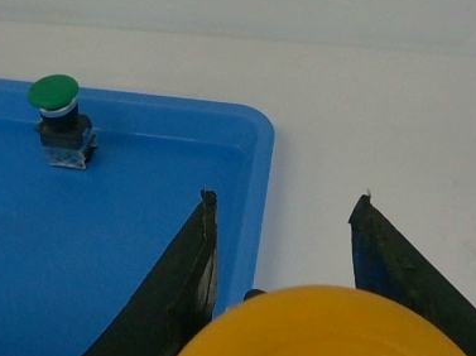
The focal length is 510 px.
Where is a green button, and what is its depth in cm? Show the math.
Location: (52, 92)
Endpoints: (29, 92), (77, 92)
Apparent size = 77 − 29 = 48 px
Physical size ≈ 3.6 cm
Depth = focal length × physical size ÷ apparent size = 510 × 3.6 ÷ 48 = 38.2 cm
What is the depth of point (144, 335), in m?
0.07
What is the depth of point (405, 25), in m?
0.56
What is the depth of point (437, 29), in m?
0.56
